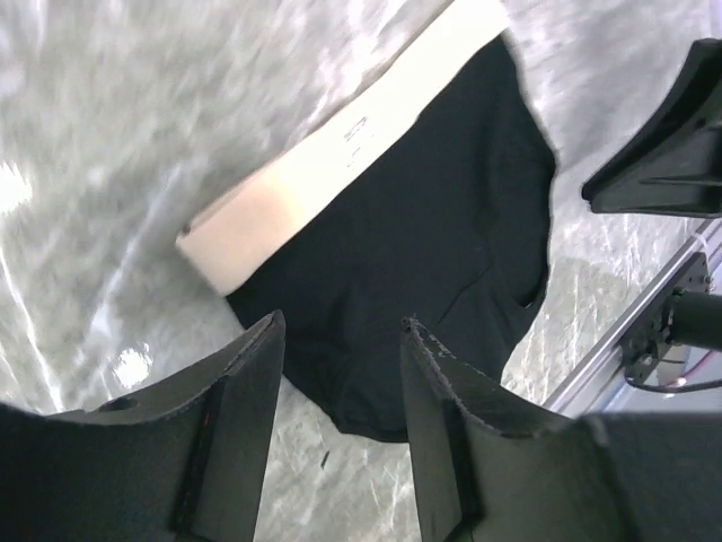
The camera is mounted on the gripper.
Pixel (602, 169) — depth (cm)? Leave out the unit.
31.6
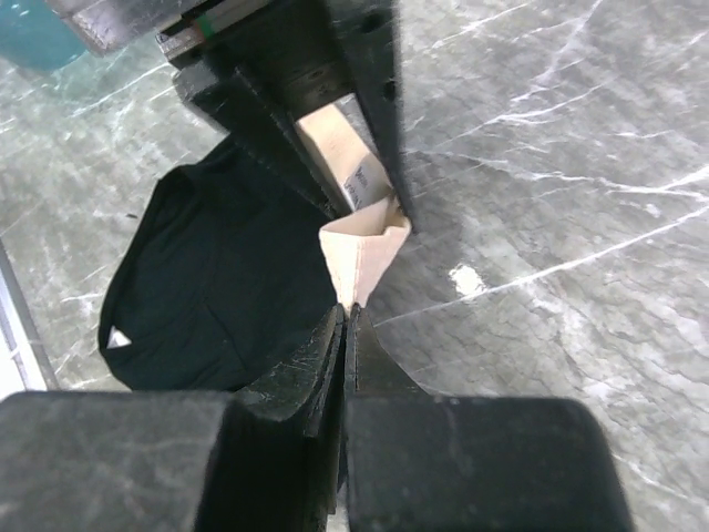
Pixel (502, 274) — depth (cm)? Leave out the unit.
26.1
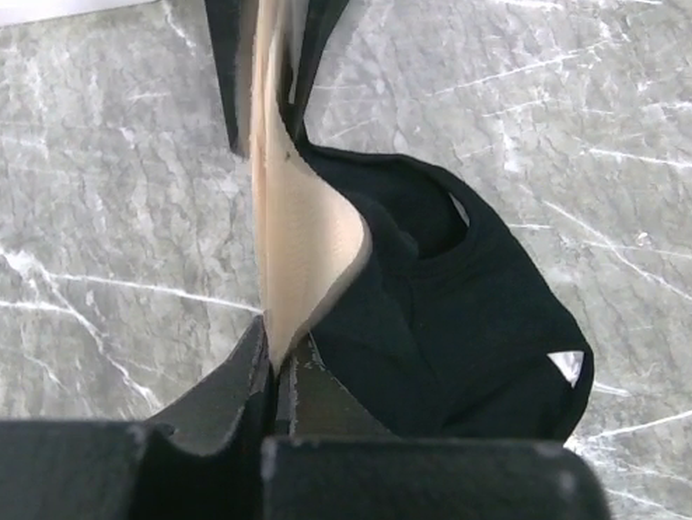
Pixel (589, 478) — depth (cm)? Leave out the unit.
3.4
